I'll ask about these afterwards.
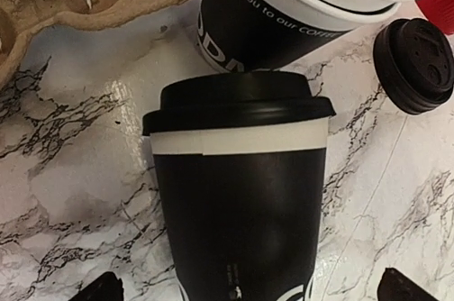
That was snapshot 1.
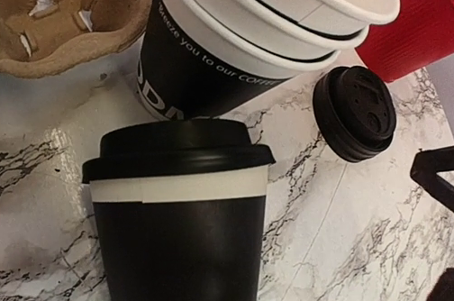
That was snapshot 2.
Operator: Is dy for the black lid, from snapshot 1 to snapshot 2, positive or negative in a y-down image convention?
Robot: positive
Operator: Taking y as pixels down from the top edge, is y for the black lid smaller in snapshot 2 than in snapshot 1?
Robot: no
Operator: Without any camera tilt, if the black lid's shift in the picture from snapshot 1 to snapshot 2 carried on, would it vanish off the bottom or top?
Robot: bottom
